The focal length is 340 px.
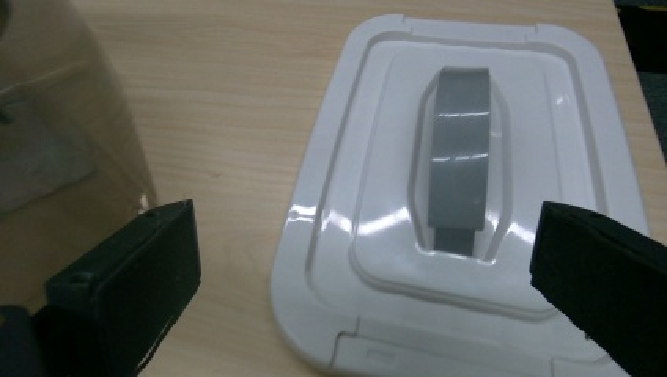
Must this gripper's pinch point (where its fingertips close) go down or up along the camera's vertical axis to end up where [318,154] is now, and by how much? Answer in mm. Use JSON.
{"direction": "up", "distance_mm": 26}

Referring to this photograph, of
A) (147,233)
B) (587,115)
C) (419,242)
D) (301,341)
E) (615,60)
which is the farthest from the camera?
(615,60)

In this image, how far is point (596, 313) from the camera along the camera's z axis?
0.218 ft

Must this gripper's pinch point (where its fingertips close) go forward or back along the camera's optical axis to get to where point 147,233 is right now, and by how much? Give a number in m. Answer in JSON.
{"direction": "back", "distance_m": 0.047}

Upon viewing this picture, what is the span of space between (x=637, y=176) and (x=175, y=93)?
0.953ft

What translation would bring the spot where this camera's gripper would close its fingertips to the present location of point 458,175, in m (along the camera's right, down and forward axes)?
(0.046, -0.012, 0.037)

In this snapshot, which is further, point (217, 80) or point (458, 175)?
point (217, 80)

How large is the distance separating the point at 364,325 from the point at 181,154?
15.4 centimetres

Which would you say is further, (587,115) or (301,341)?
(587,115)

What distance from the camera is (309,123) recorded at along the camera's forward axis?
0.224m

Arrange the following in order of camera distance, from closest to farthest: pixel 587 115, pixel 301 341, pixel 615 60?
pixel 301 341 < pixel 587 115 < pixel 615 60

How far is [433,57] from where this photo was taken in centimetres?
23.9

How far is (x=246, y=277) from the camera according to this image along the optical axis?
0.174 meters

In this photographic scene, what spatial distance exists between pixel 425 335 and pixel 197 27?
290 millimetres

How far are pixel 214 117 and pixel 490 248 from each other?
0.615 feet

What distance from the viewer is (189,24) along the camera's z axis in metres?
0.291

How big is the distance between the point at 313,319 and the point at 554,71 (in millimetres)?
218

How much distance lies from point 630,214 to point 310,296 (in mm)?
161

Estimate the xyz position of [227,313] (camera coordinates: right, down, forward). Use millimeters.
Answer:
(-51, 61, 165)

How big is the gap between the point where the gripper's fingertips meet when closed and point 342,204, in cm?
7.6

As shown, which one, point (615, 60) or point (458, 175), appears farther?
point (615, 60)

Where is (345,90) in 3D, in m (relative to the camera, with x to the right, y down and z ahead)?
(0.008, -0.063, 0.221)

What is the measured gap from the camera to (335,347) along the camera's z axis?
0.144m

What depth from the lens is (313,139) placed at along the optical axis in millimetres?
203

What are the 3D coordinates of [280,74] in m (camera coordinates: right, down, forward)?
(-0.038, -0.083, 0.250)

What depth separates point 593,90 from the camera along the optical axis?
207mm

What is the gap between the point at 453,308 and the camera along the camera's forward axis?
0.152 m
